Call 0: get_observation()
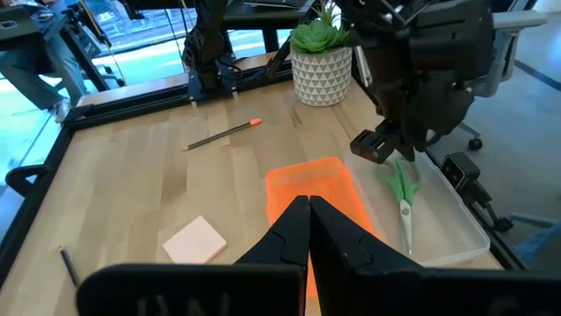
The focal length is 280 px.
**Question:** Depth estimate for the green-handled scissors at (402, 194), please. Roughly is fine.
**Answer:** 45 centimetres

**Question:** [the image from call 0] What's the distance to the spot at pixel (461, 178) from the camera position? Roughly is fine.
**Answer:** 42 centimetres

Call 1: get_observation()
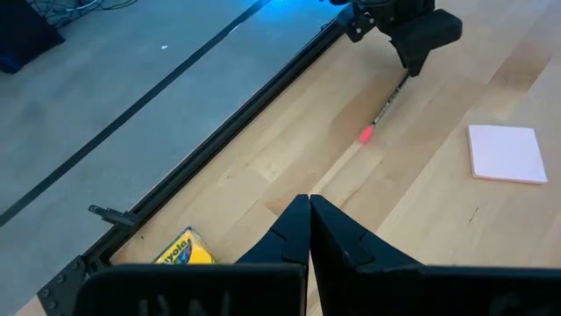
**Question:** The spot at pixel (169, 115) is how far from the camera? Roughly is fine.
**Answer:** 158 centimetres

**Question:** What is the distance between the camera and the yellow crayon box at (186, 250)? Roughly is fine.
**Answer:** 33 centimetres

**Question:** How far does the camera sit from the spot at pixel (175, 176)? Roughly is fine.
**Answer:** 40 centimetres

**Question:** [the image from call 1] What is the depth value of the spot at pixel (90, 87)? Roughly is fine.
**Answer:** 180 centimetres

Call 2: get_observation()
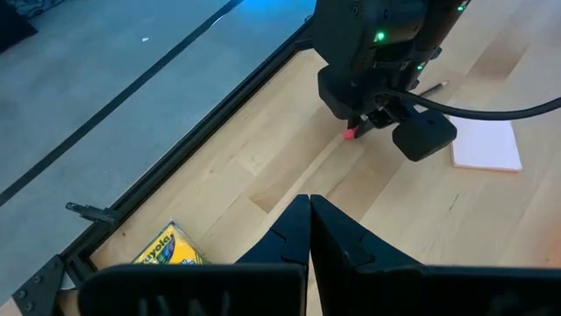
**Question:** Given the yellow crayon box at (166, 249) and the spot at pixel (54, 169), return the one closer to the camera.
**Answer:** the yellow crayon box at (166, 249)

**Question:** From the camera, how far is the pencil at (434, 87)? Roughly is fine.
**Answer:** 42 centimetres

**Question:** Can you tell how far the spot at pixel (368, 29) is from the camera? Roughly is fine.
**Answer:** 20 centimetres

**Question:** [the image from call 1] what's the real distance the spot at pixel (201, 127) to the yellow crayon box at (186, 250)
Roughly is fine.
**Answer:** 124 centimetres

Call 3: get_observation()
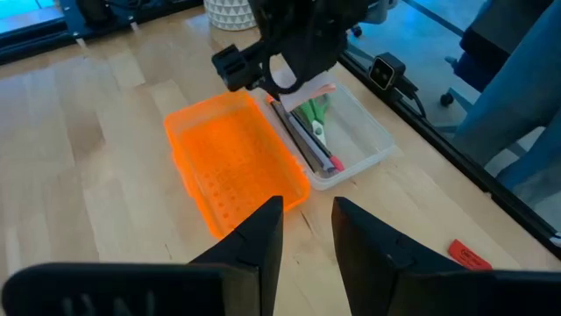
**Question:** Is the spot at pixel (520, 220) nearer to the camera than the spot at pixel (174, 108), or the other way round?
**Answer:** the spot at pixel (520, 220)

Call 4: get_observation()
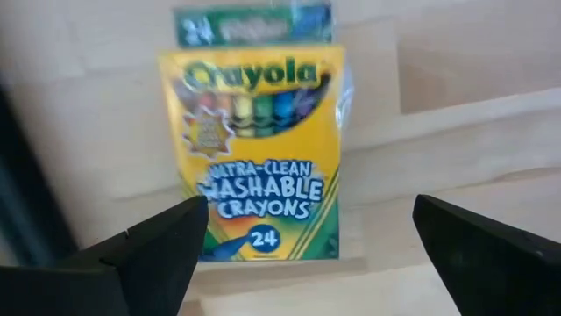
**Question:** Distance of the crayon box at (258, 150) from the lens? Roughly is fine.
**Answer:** 12 centimetres

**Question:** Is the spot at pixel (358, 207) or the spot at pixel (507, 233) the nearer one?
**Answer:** the spot at pixel (507, 233)

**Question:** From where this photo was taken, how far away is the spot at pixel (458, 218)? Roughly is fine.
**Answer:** 8 centimetres

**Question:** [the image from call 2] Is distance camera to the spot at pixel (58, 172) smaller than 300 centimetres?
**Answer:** yep

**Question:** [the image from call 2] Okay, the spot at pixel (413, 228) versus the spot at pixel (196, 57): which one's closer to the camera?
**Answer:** the spot at pixel (413, 228)

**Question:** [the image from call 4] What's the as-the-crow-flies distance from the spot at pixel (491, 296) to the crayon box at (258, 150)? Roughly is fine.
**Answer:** 9 centimetres

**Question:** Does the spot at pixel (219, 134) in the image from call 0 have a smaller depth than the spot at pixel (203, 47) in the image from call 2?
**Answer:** yep

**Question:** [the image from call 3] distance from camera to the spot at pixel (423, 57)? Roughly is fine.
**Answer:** 181 centimetres

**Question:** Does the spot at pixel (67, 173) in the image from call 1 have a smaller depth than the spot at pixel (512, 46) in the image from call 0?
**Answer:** nope

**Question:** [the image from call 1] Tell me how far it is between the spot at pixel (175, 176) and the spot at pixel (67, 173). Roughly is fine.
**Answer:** 146 centimetres

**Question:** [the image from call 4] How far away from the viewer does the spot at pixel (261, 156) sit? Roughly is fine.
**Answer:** 12 centimetres

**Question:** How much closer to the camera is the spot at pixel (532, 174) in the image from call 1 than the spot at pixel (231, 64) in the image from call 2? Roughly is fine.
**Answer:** 129 centimetres

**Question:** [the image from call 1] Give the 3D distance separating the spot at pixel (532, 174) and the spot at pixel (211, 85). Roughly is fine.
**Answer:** 156 centimetres

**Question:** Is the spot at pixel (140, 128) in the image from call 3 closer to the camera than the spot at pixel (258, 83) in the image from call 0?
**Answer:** yep

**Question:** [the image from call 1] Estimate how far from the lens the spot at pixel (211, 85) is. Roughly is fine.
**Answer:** 165 centimetres

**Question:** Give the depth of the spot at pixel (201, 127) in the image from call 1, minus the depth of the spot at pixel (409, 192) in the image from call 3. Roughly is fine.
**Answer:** 111 centimetres

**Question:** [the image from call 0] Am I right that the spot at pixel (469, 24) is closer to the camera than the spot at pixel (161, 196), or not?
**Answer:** yep

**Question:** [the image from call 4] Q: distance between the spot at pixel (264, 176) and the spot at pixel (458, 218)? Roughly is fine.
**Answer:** 7 centimetres

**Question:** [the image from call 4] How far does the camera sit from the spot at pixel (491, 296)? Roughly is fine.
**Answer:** 7 centimetres

